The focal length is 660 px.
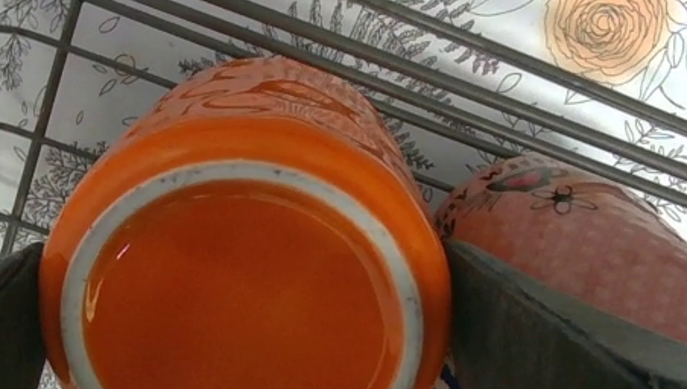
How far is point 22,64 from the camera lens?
8.29 inches

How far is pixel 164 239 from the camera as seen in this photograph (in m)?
0.11

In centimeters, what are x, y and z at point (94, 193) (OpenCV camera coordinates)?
(-4.4, 0.0, 11.1)

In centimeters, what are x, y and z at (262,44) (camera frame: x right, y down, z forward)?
(-2.7, -5.0, 21.6)

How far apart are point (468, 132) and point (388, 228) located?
124mm

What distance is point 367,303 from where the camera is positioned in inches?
4.67

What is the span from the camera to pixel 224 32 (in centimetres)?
21.4

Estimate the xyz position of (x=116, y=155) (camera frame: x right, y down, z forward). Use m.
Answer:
(-0.040, -0.007, 0.112)

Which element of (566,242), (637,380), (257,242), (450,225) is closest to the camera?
(637,380)

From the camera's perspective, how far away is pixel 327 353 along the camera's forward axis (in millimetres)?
121

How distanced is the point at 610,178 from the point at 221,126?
17.1 cm

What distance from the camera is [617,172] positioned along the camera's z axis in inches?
9.42

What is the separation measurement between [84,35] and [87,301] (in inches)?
5.01

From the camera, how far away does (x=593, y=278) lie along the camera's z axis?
5.88 inches

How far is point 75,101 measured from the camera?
0.21 metres

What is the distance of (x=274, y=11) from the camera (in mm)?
214

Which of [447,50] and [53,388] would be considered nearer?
[447,50]

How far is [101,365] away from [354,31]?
5.58 inches

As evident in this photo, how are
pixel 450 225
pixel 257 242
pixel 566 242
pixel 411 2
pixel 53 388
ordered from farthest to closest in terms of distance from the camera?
1. pixel 53 388
2. pixel 411 2
3. pixel 450 225
4. pixel 566 242
5. pixel 257 242

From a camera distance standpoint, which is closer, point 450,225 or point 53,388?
point 450,225

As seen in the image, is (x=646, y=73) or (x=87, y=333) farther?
(x=646, y=73)

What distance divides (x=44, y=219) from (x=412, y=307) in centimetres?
16.0

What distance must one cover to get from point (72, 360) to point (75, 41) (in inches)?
5.14
